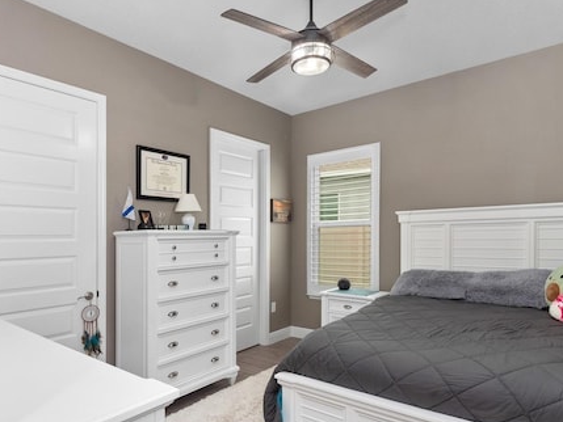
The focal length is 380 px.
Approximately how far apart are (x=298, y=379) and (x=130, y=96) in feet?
7.89

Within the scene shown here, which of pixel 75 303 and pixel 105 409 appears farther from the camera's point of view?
pixel 75 303

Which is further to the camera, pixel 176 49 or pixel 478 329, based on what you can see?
pixel 176 49

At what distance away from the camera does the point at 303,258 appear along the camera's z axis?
15.0ft

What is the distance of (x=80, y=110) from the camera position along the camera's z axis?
2.68m

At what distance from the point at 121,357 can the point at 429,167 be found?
3.14 meters

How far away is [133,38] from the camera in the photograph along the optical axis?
2917 mm

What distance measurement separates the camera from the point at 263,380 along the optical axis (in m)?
3.16

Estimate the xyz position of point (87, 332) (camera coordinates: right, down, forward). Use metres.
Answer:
(-1.35, 0.85, 2.62)

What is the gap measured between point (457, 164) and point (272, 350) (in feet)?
8.58

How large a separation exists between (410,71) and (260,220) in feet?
6.93

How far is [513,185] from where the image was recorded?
3.30 meters

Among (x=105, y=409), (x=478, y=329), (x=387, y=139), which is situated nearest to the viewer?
(x=105, y=409)

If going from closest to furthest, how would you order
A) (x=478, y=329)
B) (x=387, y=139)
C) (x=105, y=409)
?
1. (x=105, y=409)
2. (x=478, y=329)
3. (x=387, y=139)

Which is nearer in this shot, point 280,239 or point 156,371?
point 156,371

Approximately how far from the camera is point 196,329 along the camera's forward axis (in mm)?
2837

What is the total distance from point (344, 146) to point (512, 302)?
89.8 inches

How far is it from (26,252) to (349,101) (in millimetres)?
3359

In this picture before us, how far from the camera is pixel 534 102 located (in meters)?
3.23

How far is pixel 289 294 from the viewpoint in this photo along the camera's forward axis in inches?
183

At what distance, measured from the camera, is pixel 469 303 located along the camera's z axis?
2843mm

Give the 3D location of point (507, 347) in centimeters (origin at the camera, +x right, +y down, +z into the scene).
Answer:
(105, 65, 179)

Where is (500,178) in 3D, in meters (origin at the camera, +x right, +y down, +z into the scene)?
(1.88, -0.27, 3.36)
